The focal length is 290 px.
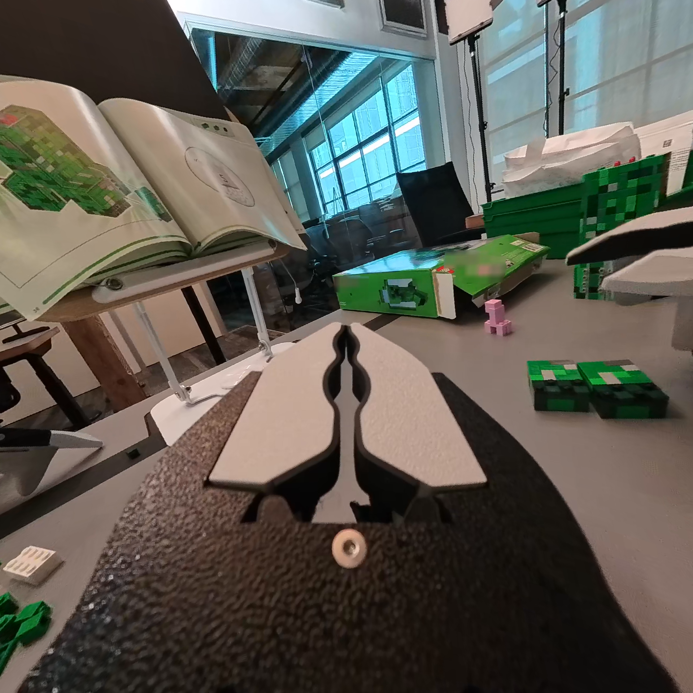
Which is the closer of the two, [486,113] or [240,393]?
[240,393]

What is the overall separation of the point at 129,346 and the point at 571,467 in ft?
12.597

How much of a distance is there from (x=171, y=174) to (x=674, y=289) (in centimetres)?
40.2

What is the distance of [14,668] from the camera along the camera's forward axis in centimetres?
14.7

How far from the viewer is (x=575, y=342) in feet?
0.946

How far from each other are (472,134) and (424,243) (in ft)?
11.859

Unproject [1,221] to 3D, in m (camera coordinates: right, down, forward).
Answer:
(-0.253, -0.091, 0.213)

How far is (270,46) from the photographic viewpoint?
3414 mm

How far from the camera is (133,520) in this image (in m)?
0.057

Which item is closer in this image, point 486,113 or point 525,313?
point 525,313

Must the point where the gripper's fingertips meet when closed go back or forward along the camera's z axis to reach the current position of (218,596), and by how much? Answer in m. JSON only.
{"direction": "back", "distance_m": 0.100}

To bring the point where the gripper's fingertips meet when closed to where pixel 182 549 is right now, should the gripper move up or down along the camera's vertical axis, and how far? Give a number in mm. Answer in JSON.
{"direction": "down", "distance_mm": 46}

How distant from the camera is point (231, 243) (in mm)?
350

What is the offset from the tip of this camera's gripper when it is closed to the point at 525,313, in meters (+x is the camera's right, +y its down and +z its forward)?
(0.233, -0.034, 0.236)

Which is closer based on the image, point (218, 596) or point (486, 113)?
point (218, 596)

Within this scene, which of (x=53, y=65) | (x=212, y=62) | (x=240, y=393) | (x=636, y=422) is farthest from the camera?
(x=212, y=62)

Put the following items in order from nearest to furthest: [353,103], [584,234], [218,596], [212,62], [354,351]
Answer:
[218,596] < [354,351] < [584,234] < [212,62] < [353,103]

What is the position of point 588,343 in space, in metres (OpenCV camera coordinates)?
(0.233, -0.003, 0.281)

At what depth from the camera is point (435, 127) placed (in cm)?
385.7

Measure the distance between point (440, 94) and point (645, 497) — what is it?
4.833m

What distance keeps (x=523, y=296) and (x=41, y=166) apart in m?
0.551

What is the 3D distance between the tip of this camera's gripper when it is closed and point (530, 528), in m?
0.104

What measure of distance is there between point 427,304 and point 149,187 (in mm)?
365

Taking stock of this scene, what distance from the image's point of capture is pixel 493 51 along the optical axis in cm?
336.1

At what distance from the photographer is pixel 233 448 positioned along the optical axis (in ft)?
0.232

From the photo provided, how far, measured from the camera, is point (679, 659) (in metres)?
0.097

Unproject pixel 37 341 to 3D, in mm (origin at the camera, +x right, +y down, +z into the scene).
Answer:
(-1267, -20, 1193)
